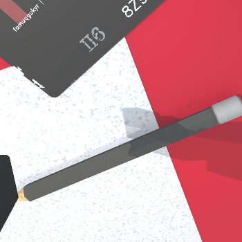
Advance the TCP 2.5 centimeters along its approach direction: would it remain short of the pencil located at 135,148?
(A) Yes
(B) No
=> A
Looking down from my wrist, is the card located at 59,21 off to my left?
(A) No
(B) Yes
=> B
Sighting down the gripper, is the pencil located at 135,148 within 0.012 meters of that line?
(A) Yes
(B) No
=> B
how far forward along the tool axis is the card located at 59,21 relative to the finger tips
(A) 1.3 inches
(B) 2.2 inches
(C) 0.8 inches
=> B
